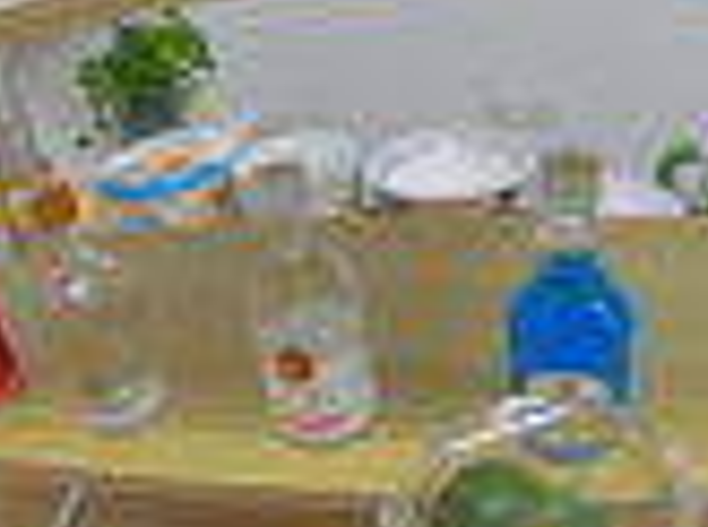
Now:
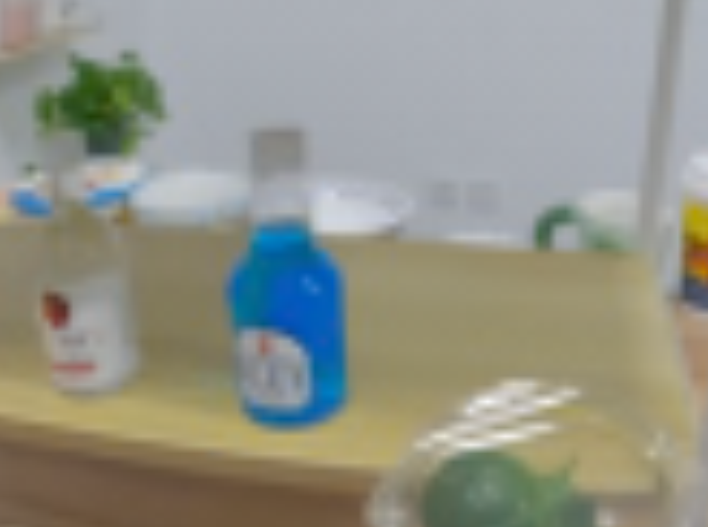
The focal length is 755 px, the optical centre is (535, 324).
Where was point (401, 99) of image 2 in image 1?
[452, 26]
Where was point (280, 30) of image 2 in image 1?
out of view
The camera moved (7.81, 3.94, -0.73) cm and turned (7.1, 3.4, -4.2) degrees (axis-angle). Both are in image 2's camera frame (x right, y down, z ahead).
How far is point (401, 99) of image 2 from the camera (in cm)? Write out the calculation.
Match in image 1: (452, 26)
Lens distortion: too large to triangulate
Depth by eye ≈ 197.3 cm
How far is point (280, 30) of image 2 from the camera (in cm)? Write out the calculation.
Match in image 1: out of view, so can't triangulate
Depth by eye ≈ 187.8 cm
